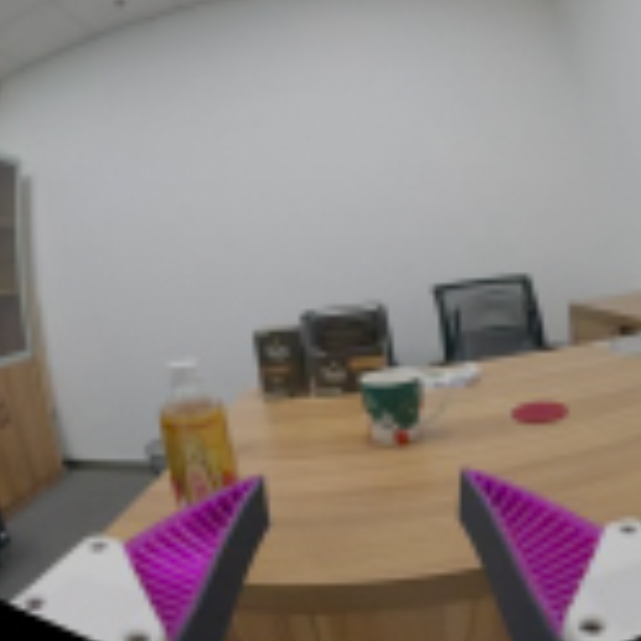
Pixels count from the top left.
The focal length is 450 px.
At which pixel can you see a curved wooden desk, and how far away, in cm?
=> <560, 452>, 48 centimeters
If I'm looking through this camera, how far away is the surface at <343, 49>? Give it in cm.
=> The range from the camera to the surface at <343, 49> is 196 centimeters.
